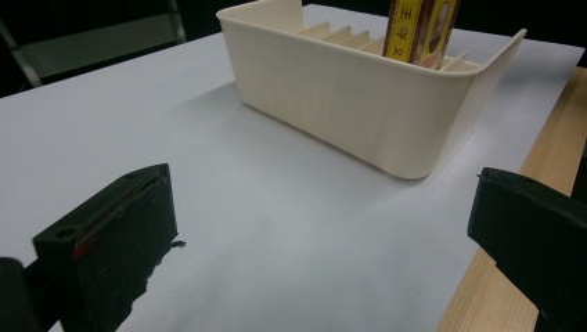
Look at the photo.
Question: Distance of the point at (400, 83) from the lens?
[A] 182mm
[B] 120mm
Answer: A

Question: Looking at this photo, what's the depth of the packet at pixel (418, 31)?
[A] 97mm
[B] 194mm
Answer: B

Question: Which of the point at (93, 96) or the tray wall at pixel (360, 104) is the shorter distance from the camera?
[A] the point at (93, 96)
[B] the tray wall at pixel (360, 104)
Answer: B

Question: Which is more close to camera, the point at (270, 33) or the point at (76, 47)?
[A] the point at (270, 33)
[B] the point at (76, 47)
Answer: A

